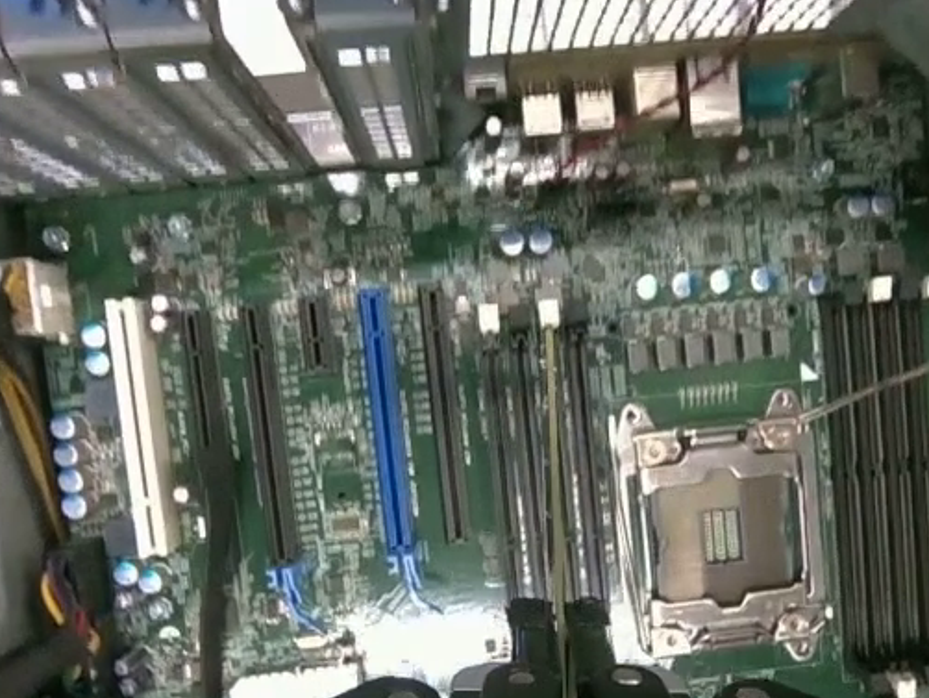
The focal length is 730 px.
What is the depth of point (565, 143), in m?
0.257
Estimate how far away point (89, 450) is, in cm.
25.3
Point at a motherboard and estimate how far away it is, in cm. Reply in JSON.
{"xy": [371, 410], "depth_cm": 25.7}
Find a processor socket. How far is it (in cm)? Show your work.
Pixel: (717, 508)
Opposite edges: (717, 428), (726, 645)
Apparent span = √((726 − 717)² + (645 − 428)²) = 217 px
Actual span ≈ 8.0 cm
Distance = focal length × actual span / apparent span = 730 × 8.0 / 217 = 26.9 cm
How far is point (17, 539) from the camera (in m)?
0.237
